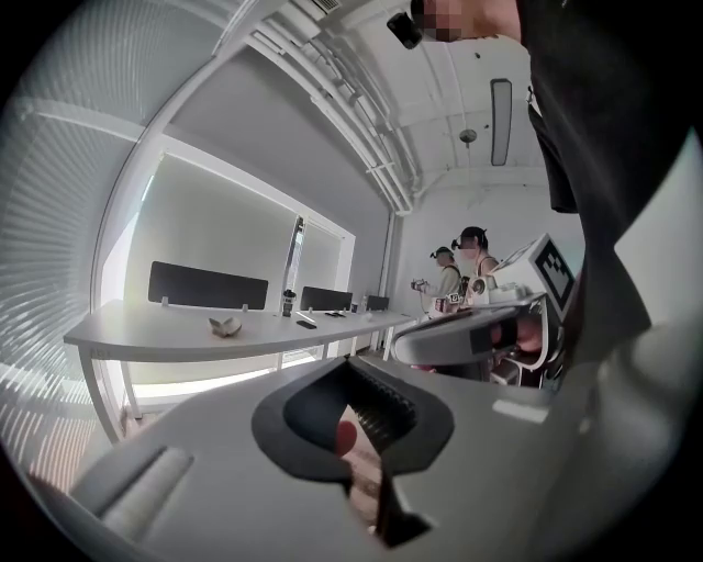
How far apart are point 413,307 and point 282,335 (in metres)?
2.775

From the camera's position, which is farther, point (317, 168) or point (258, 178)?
point (317, 168)

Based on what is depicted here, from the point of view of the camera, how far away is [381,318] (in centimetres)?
195.5

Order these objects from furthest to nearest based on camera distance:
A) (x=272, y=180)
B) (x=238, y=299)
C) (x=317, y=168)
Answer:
(x=317, y=168), (x=272, y=180), (x=238, y=299)

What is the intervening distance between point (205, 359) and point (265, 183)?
4.328 feet

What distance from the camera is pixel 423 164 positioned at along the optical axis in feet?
9.445

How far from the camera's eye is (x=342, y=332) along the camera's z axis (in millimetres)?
1121

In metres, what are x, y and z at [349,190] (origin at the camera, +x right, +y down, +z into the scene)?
(0.006, -1.234, 2.172)

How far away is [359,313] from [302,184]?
1.627 metres

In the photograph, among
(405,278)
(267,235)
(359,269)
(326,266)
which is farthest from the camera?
(405,278)

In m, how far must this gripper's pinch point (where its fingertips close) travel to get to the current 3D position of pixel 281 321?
1.110

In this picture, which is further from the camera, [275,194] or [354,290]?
[354,290]

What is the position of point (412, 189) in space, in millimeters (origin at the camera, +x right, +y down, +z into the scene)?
(1383, -1948, 3253)

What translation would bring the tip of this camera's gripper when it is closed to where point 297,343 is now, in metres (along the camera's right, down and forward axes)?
(-0.283, 0.291, 0.704)

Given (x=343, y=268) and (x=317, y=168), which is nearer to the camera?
(x=317, y=168)

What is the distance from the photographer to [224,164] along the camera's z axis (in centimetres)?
89.9

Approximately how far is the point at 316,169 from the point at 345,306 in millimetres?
1657

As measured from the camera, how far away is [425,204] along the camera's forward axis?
331.9cm

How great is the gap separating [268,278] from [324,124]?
203.0 cm

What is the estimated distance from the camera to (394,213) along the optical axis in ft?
10.773

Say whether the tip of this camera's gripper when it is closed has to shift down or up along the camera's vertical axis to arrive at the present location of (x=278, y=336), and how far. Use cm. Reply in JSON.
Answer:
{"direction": "down", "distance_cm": 25.0}

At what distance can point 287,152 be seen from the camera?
1.329 metres

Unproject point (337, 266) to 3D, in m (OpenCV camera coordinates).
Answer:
(-0.164, -0.163, 2.301)

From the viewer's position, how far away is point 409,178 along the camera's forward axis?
125.71 inches

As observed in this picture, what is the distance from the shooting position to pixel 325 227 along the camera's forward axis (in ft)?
6.656

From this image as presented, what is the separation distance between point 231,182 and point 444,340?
1649mm

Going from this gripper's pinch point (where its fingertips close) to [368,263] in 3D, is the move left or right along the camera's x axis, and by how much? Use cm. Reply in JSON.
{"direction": "right", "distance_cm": 30.0}
